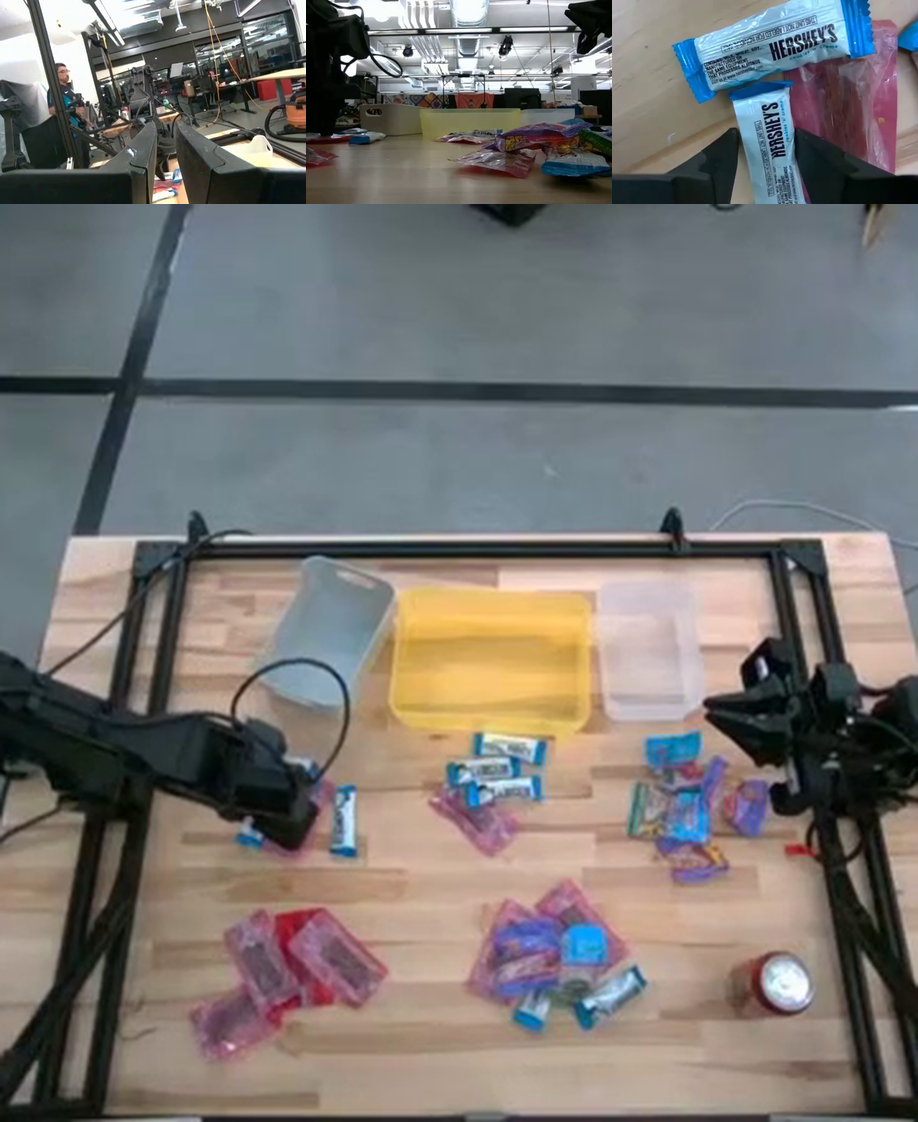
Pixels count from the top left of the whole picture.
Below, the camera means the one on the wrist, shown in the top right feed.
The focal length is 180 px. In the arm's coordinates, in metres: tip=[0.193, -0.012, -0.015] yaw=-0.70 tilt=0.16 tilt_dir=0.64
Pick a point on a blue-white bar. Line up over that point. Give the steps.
Blue-white bar: at (771, 144)
Spot straight below the gripper: (767, 135)
Error right in the picture ≈ 0.001 m
Error up in the picture ≈ 0.001 m
Picture right, in the arm's axes = (cos(yaw), sin(yaw)) = (cos(-0.70), sin(-0.70)) = (0.765, -0.644)
Picture up, in the arm's axes = (-sin(yaw), cos(yaw)) = (0.644, 0.765)
Move = error right · picture right + error up · picture up = 0.001 · (0.765, -0.644) + 0.001 · (0.644, 0.765) = (0.001, 0.000) m
Target = tip + move = (0.193, -0.012) + (0.001, 0.000) = (0.194, -0.012) m
Length of the move = √(0.001² + 0.000²) = 0.001 m
Lined up to begin with (within 0.02 m)? 0.001 < 0.02, so yes
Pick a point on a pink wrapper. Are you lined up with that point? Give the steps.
Pink wrapper: at (856, 107)
Spot straight below the gripper: (767, 135)
Error right in the picture ≈ 0.050 m
Error up in the picture ≈ 0.017 m
Picture right, in the arm's axes = (cos(yaw), sin(yaw)) = (cos(-0.70), sin(-0.70)) = (0.765, -0.644)
Picture up, in the arm's axes = (-sin(yaw), cos(yaw)) = (0.644, 0.765)
Move = error right · picture right + error up · picture up = 0.050 · (0.765, -0.644) + 0.017 · (0.644, 0.765) = (0.049, -0.019) m
Target = tip + move = (0.193, -0.012) + (0.049, -0.019) = (0.242, -0.031) m
Length of the move = √(0.049² + (-0.019)²) = 0.053 m
Lined up (within 0.02 m)? 0.053 ≥ 0.02, so no
